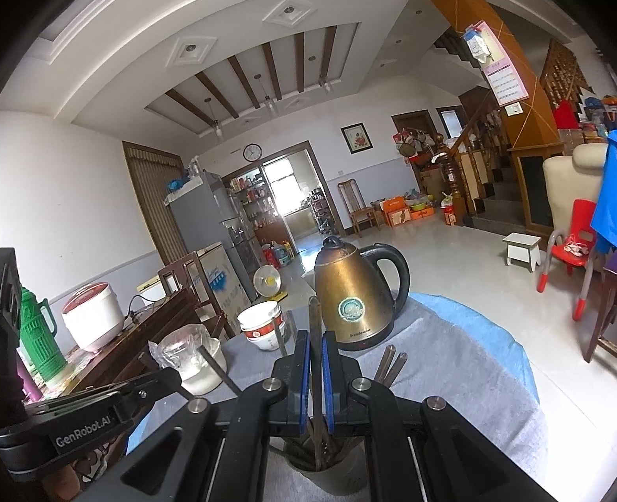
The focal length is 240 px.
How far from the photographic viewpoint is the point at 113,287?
1.477 metres

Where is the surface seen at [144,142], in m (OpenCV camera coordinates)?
(-2.224, -1.540, 2.497)

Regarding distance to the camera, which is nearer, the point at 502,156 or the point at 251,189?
the point at 502,156

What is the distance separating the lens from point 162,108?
2.180 metres

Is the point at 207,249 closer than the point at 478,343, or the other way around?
the point at 478,343

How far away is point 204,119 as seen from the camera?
300.2cm

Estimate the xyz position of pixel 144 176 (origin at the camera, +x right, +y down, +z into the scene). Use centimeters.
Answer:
(-202.8, -97.1, 239.2)

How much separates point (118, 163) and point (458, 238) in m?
3.892

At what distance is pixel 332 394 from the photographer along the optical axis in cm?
7.1

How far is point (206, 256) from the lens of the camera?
6.881ft

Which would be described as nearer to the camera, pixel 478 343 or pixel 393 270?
pixel 478 343

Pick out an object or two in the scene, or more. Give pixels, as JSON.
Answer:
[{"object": "thin brown utensil", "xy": [315, 310]}]

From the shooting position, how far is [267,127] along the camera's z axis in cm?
423.0

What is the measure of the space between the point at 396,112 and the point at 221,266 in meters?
4.443

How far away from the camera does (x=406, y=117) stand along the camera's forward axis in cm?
417.9

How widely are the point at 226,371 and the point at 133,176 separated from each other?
8.885 feet

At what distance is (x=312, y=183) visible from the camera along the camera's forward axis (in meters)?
4.666

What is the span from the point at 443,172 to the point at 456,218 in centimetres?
67.2
